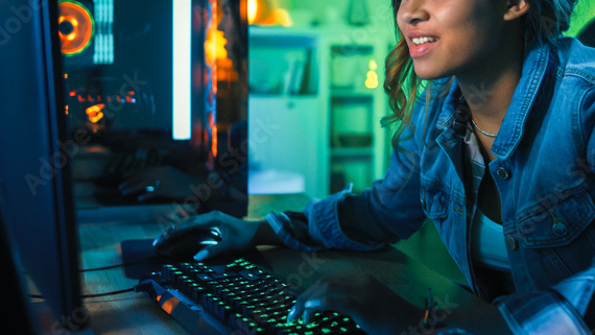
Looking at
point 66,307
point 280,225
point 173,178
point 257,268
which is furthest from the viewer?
point 173,178

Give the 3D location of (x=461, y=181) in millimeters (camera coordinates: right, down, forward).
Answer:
(259, 21, 1114)

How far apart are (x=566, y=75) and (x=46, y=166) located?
743 mm

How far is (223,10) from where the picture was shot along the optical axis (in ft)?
4.47

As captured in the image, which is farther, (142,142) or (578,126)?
(142,142)

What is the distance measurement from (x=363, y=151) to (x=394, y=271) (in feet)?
9.74

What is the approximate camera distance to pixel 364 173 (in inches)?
163

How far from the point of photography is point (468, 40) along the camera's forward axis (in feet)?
3.50

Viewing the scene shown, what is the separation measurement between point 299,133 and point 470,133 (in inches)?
108

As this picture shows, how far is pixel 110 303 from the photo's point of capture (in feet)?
2.97

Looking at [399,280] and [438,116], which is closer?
[399,280]

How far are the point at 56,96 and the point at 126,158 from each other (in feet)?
2.84

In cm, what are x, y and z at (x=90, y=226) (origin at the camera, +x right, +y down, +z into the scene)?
(-39, 11, 137)

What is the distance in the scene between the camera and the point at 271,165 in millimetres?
3889

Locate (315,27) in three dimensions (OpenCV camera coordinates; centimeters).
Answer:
(10, -76, 383)

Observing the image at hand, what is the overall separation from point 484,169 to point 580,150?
0.62 feet

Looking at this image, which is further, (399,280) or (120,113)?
(120,113)

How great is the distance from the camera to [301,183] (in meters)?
3.87

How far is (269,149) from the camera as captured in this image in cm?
388

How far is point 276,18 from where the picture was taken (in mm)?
3868

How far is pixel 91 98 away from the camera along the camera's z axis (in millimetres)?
1343

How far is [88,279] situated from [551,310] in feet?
2.07

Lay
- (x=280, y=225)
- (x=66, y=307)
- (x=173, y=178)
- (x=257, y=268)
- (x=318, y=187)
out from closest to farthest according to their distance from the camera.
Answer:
(x=66, y=307) → (x=257, y=268) → (x=280, y=225) → (x=173, y=178) → (x=318, y=187)
